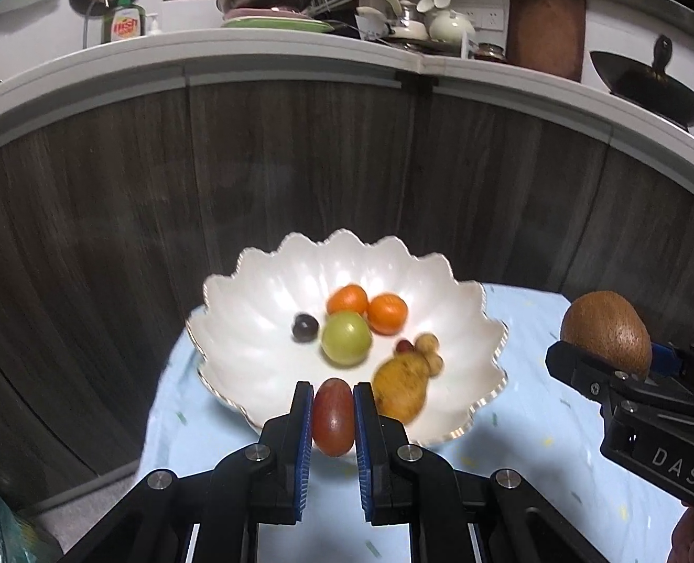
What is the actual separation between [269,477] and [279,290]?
29.7cm

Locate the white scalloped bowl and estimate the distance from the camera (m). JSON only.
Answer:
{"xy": [242, 321], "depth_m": 0.310}

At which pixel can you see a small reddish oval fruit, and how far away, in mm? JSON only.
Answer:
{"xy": [333, 418], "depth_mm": 103}

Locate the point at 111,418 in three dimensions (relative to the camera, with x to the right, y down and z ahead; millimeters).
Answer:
(-428, 240, 429)

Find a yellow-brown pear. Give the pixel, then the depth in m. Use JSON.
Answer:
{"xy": [401, 386], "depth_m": 0.241}

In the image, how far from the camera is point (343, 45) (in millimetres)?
398

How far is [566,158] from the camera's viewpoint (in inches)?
15.58

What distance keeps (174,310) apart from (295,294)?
22.8 cm

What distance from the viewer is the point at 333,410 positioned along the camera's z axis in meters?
0.105

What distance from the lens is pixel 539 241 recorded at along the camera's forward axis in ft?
1.588

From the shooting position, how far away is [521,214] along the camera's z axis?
19.56 inches

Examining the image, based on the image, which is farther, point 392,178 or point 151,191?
point 392,178

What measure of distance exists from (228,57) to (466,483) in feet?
1.508

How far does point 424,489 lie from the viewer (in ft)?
0.192

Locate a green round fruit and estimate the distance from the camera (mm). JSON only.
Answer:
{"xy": [346, 339], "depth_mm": 281}

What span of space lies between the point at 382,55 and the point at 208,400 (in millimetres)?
565

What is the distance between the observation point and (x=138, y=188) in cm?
33.3

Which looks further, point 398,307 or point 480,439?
point 398,307

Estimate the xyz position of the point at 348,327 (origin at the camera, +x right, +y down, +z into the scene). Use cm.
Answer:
(0.2, 4.1, 28.4)

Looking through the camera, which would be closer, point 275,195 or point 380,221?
point 275,195

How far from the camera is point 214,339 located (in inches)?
10.25
